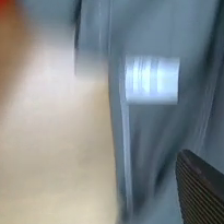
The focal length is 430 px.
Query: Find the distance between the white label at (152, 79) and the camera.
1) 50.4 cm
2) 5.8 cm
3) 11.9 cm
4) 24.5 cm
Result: 4
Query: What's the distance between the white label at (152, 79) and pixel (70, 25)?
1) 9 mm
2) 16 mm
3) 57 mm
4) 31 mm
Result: 3
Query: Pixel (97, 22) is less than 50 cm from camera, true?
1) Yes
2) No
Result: 1
